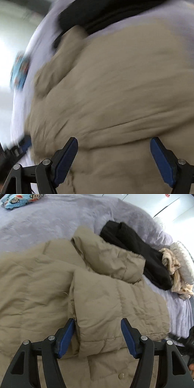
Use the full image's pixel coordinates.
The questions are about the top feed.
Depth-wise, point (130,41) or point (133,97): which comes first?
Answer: point (133,97)
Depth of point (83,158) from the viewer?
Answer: roughly 14.1 centimetres
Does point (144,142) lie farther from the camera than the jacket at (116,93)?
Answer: no
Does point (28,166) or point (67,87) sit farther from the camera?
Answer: point (28,166)
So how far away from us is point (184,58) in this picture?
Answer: roughly 9.4 centimetres
